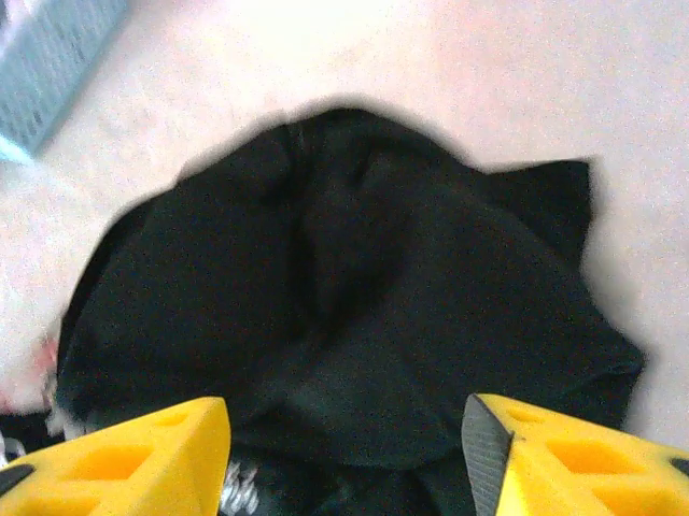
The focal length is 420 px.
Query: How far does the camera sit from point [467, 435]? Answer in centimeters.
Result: Point [467, 435] sits about 9.0 centimeters away.
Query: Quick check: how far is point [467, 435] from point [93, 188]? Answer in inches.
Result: Straight line: 18.5 inches.
